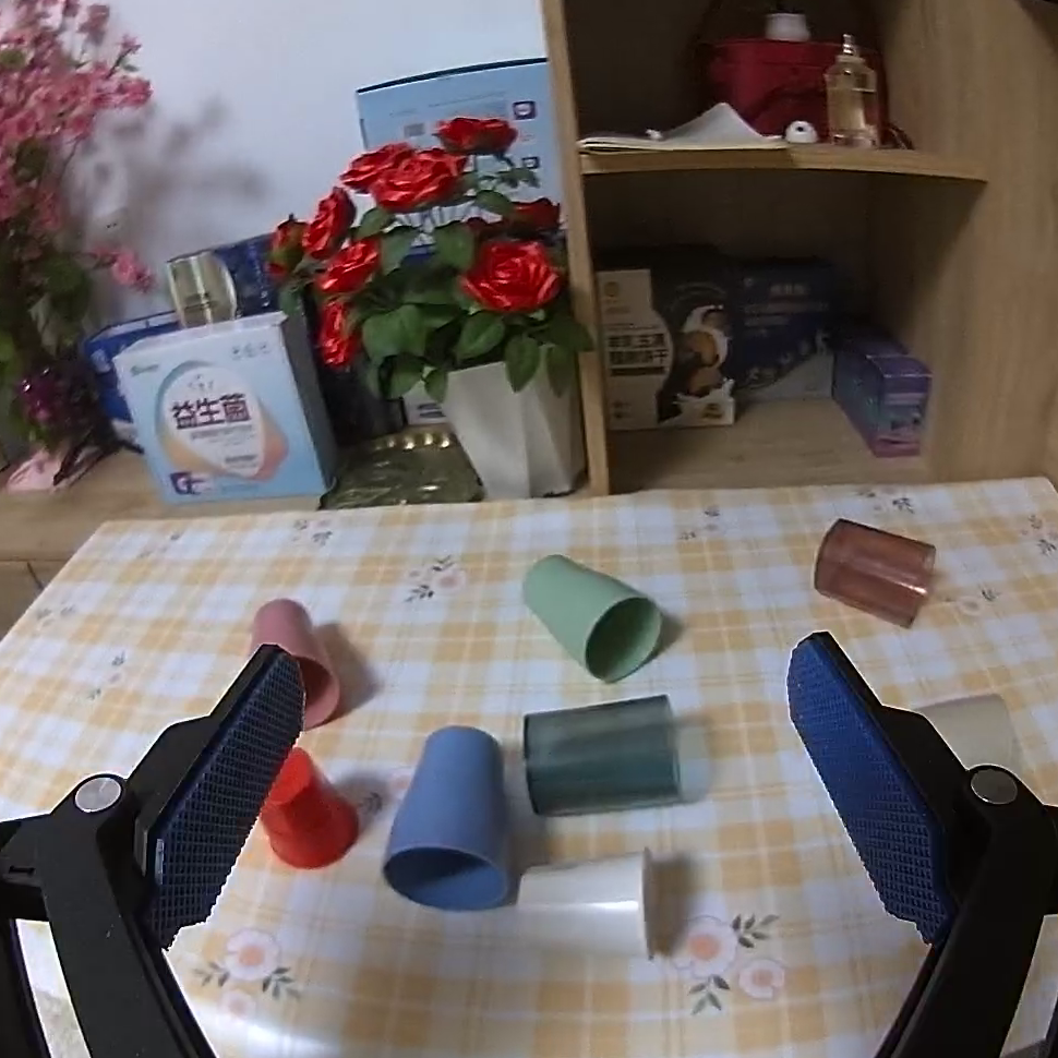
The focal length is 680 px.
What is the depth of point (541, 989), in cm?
28.9
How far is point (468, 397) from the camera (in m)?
0.686
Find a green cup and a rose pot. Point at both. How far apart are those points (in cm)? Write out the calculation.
Green cup: at (626, 636), depth ≈ 51.4 cm
Rose pot: at (524, 439), depth ≈ 71.2 cm
Offset in the image plane ≈ 18.4 cm
Depth offset = 71.2 - 51.4 = 19.8 cm
Total distance = √(offset in the image plane² + depth offset²) = √(18.4² + 19.8²) = 27.0 cm
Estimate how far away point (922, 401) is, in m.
0.731
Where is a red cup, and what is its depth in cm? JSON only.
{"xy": [311, 822], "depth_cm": 35.7}
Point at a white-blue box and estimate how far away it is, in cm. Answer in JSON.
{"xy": [226, 405], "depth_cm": 79.6}
